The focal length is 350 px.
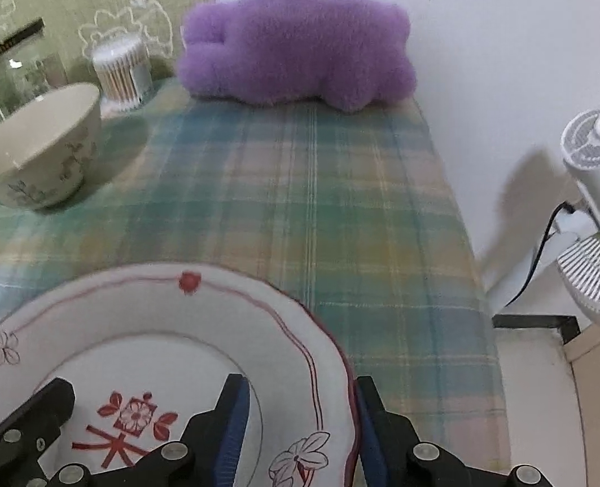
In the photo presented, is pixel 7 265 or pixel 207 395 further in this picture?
pixel 7 265

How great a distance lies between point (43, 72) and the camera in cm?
27.0

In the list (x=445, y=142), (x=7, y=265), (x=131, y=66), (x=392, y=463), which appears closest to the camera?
(x=392, y=463)

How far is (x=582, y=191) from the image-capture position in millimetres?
287

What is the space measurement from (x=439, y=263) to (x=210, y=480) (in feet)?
0.608

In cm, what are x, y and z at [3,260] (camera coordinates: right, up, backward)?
(-23.7, -0.2, -20.4)

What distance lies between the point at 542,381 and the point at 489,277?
497 mm

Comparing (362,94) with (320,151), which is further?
(362,94)

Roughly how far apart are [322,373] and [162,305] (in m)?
0.084

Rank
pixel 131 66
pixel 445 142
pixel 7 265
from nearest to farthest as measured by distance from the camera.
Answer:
pixel 7 265
pixel 131 66
pixel 445 142

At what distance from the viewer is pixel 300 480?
89mm

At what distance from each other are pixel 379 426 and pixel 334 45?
0.960ft

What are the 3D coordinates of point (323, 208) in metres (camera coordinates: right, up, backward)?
(0.015, 0.023, -0.232)

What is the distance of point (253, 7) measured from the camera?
26.8 centimetres

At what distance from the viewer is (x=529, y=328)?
954mm

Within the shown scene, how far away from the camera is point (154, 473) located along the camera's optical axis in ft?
0.198

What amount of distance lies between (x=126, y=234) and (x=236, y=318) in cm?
12.1

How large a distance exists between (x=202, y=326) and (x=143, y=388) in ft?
0.132

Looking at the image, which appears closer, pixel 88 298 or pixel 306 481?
pixel 306 481

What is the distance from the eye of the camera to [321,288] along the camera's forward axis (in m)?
0.194

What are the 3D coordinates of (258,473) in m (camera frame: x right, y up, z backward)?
(-0.015, -0.084, -0.107)

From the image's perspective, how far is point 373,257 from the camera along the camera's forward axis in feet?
0.683

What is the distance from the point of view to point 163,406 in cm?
12.9
